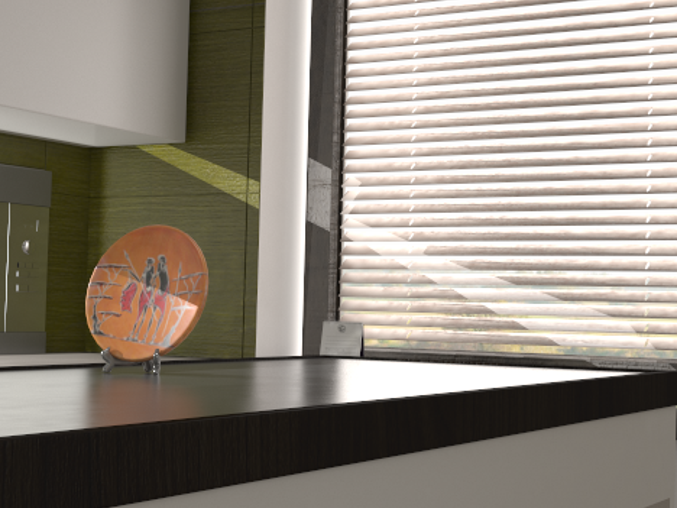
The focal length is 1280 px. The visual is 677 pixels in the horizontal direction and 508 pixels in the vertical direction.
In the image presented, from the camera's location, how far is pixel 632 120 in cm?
1301

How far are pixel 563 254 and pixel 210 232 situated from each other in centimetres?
90

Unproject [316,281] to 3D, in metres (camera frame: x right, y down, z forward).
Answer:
(-0.06, 0.07, 3.28)

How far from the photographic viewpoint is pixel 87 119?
118 inches

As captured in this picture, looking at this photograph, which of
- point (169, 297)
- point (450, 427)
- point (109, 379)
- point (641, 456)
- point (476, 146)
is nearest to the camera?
point (450, 427)

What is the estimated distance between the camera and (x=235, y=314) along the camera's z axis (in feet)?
10.5

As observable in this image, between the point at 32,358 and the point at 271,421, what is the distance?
2.12 m

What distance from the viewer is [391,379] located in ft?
5.36

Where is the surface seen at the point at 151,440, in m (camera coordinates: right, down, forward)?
(-0.13, 0.13, 0.92)

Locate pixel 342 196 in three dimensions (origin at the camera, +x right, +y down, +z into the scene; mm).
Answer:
(11, -149, 3302)

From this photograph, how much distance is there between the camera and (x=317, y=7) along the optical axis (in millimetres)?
3319

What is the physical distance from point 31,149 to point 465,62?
1120 millimetres

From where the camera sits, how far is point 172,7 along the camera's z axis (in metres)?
3.26

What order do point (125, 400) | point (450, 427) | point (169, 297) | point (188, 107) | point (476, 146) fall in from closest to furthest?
point (125, 400), point (450, 427), point (169, 297), point (476, 146), point (188, 107)

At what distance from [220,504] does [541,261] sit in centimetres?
210

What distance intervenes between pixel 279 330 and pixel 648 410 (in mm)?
1540

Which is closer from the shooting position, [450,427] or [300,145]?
[450,427]

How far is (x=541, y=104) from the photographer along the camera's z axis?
3.00 metres

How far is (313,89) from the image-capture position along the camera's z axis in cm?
331

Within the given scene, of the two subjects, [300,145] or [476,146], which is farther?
[300,145]

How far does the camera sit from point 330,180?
3.27 meters

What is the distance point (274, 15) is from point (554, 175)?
32.6 inches

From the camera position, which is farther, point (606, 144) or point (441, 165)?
point (441, 165)
